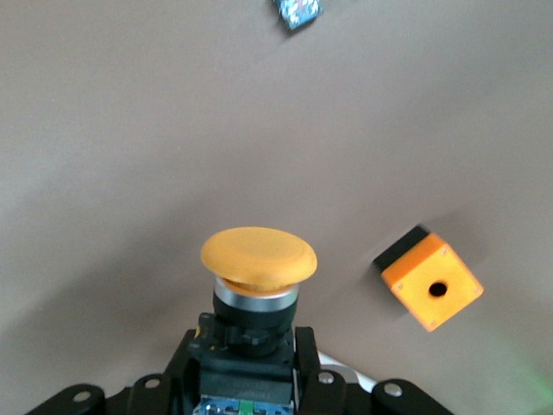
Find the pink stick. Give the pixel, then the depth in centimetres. Not in frame.
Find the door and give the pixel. No door visible.
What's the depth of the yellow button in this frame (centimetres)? 12.0
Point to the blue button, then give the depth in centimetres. No blue button visible.
